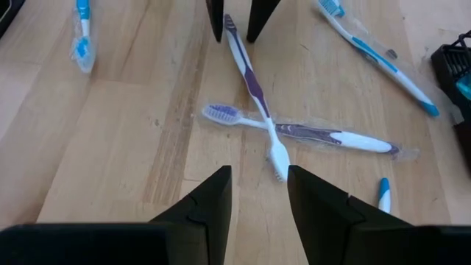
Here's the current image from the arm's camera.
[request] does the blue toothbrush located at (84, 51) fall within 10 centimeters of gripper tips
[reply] nope
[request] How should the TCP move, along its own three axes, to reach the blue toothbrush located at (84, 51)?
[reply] left 13.9 centimeters, then up 5.1 centimeters, then forward 11.5 centimeters
